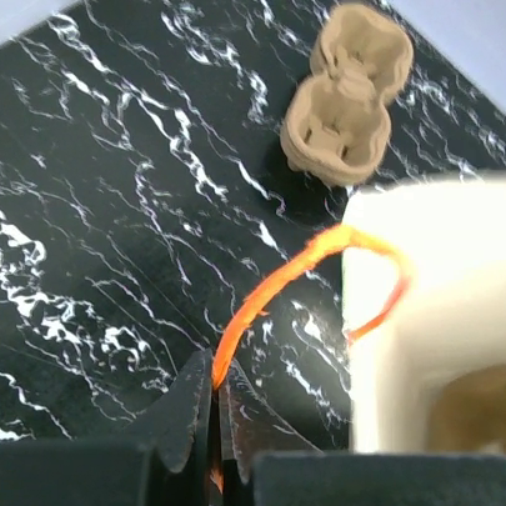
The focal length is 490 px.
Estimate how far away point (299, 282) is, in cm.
51.3
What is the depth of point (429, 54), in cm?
64.5
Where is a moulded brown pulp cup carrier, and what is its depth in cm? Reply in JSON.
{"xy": [357, 38], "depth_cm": 56.0}
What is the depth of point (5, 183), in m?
0.48
